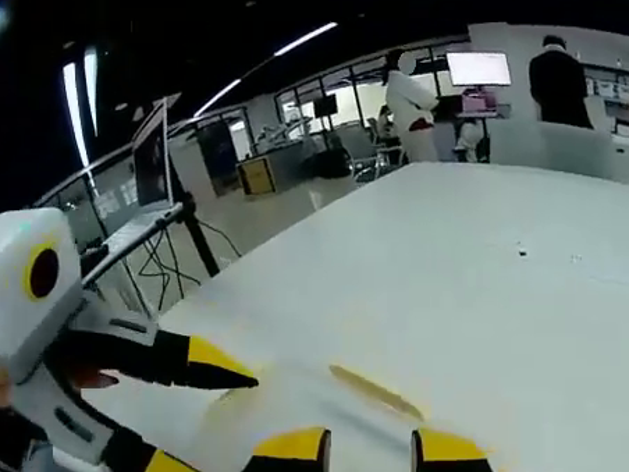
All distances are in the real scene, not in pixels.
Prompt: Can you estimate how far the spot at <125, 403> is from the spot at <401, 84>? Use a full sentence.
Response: The distance from the spot at <401, 84> to the spot at <125, 403> is 224.9 cm.

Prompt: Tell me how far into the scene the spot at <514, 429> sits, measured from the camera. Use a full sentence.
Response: Along the camera's viewing axis, the spot at <514, 429> is 14.1 cm out.

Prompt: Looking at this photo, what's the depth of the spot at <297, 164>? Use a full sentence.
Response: The spot at <297, 164> appears at a camera distance of 469.2 cm.

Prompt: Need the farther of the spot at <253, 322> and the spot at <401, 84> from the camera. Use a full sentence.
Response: Of the spot at <253, 322> and the spot at <401, 84>, the one farther from the camera is the spot at <401, 84>.

